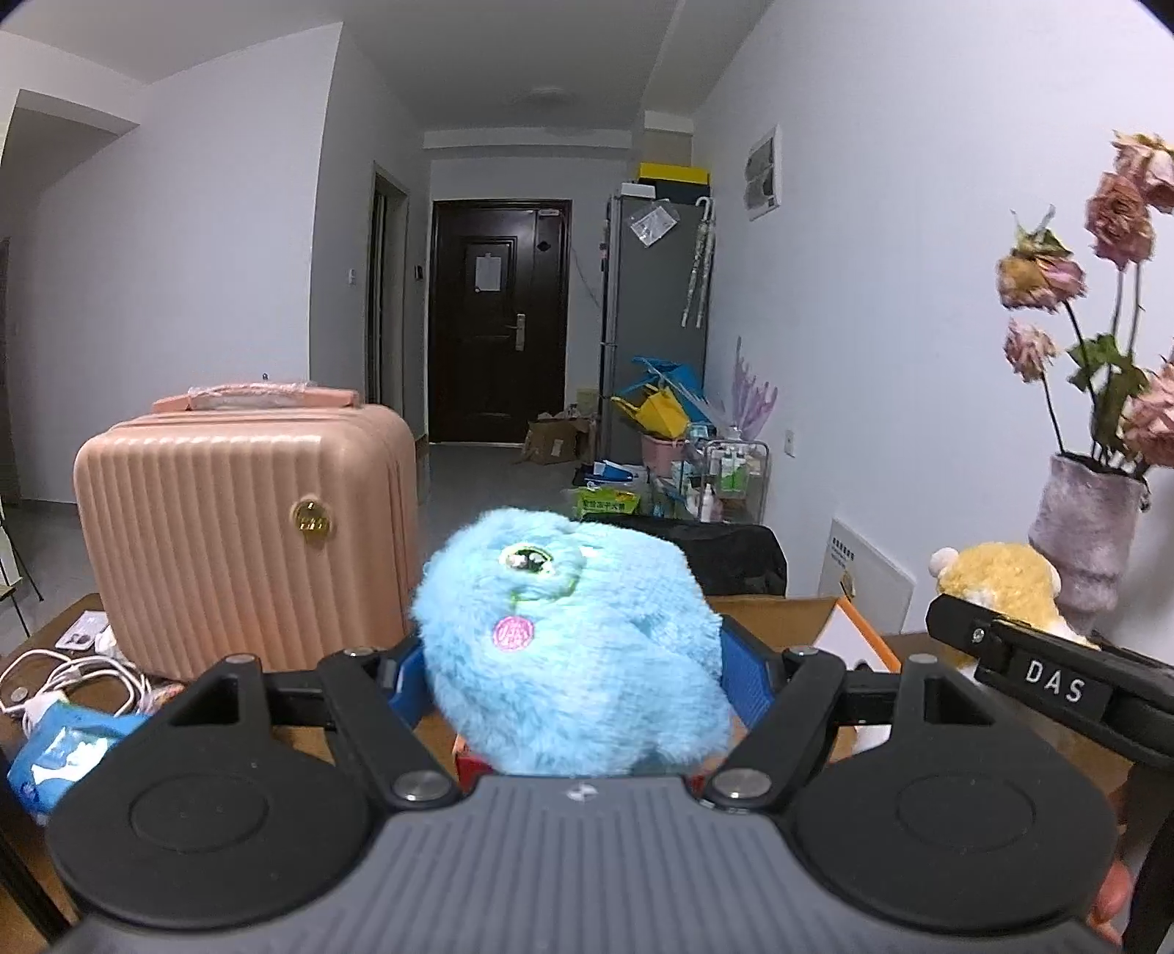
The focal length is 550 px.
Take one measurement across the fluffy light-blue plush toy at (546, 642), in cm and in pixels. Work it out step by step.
Physical span ≈ 6.9 cm
Edges: (422, 645), (720, 638)
Span in pixels = √((720 − 422)² + (645 − 638)²) = 298 px
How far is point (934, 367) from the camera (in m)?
0.973
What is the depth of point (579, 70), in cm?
267.2
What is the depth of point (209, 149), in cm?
192.3
